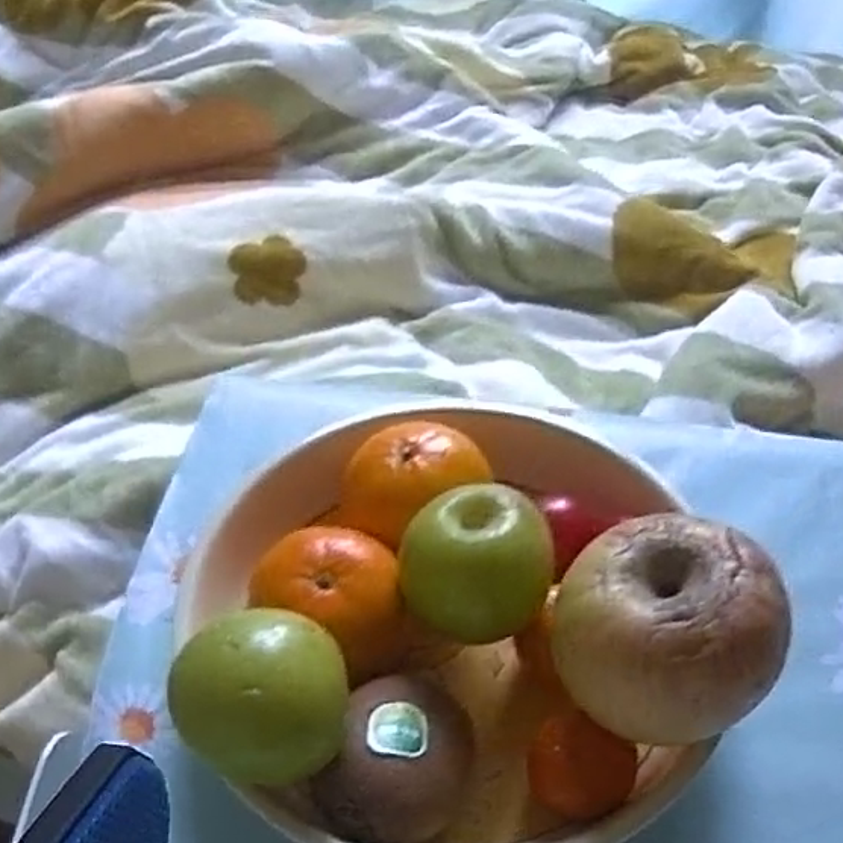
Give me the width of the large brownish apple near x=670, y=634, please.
Close to 7cm.

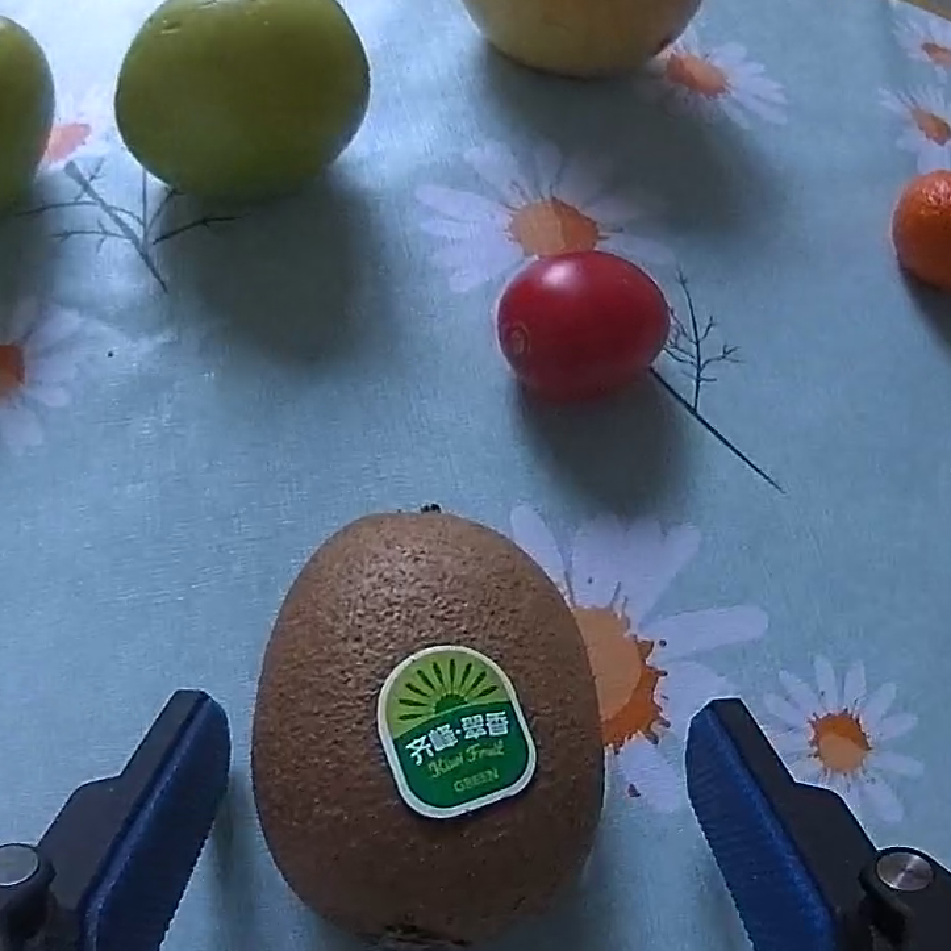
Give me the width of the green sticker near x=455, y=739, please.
Close to 2cm.

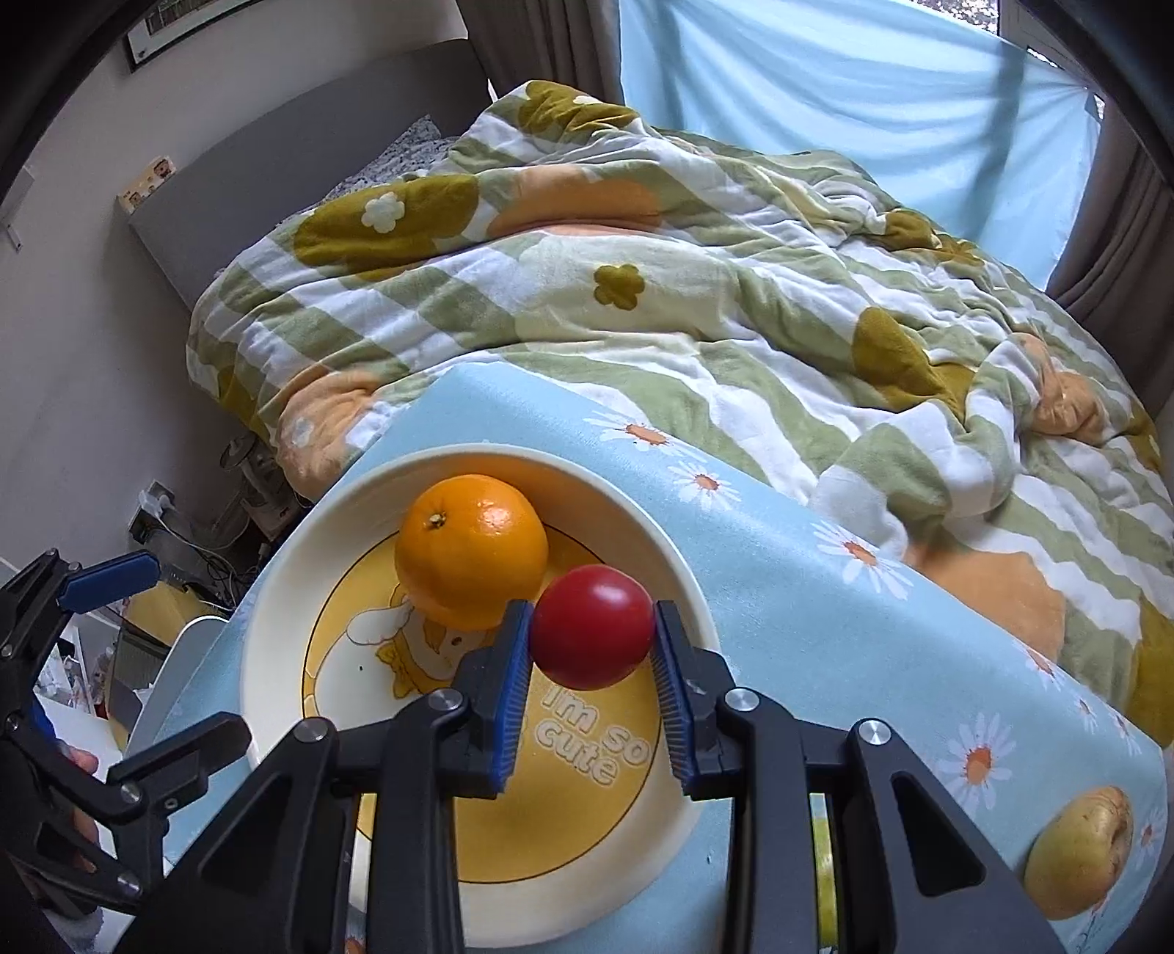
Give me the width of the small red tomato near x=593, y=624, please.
Close to 3cm.

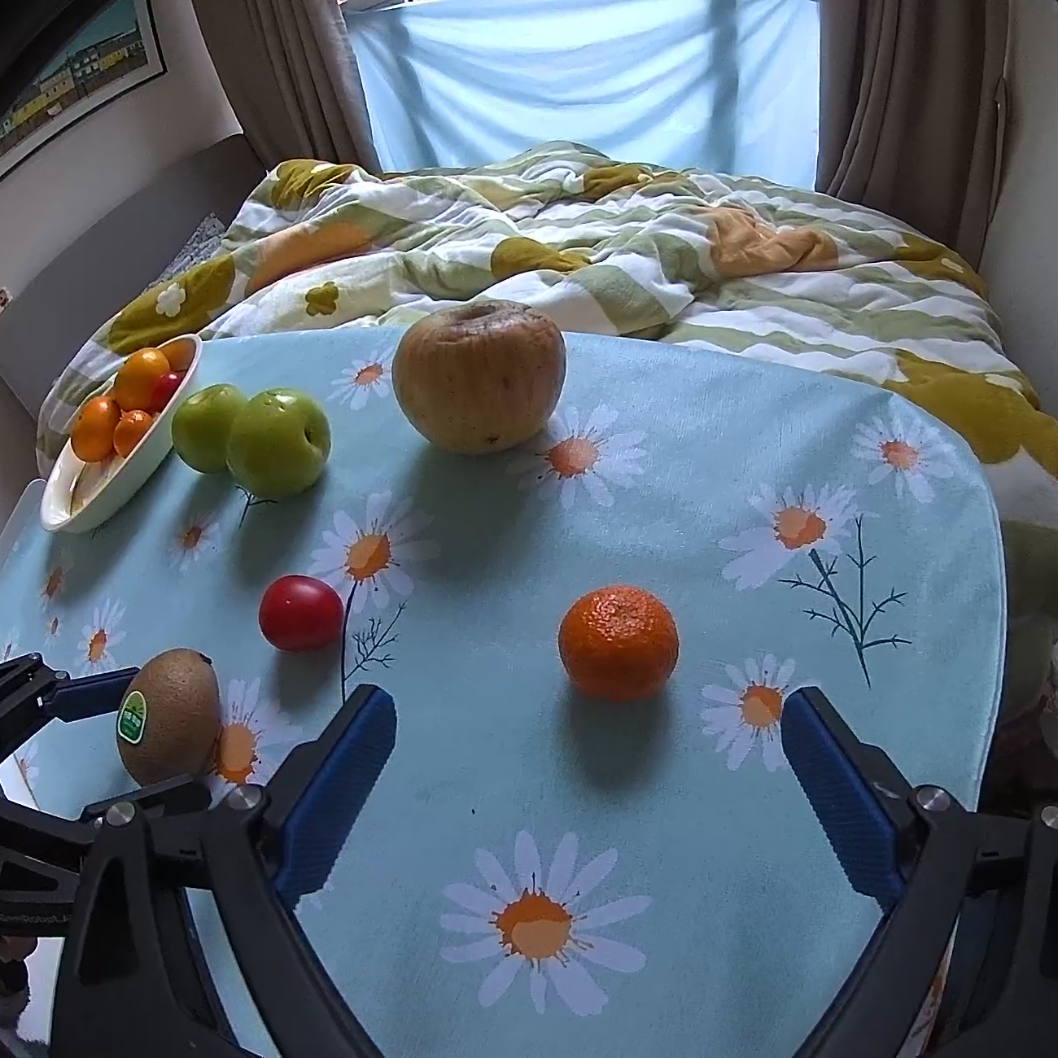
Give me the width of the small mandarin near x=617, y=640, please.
Close to 3cm.

